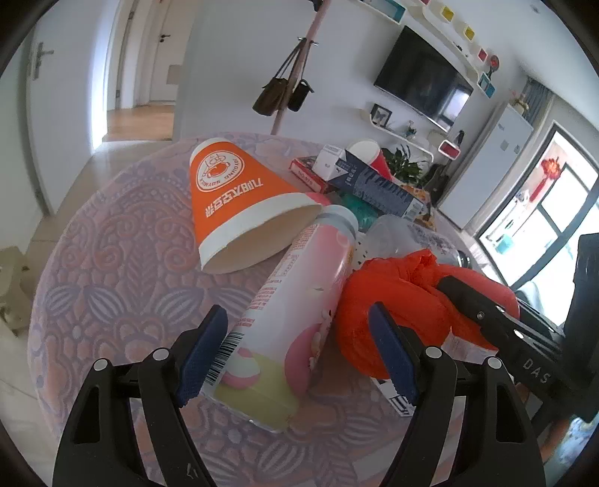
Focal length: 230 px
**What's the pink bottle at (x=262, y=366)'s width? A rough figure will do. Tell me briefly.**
Around 46 mm, I'd say.

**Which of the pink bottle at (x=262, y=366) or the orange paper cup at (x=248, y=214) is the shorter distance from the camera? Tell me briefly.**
The pink bottle is nearer the lens.

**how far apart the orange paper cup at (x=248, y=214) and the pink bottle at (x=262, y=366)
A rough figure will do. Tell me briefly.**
Somewhere around 99 mm.

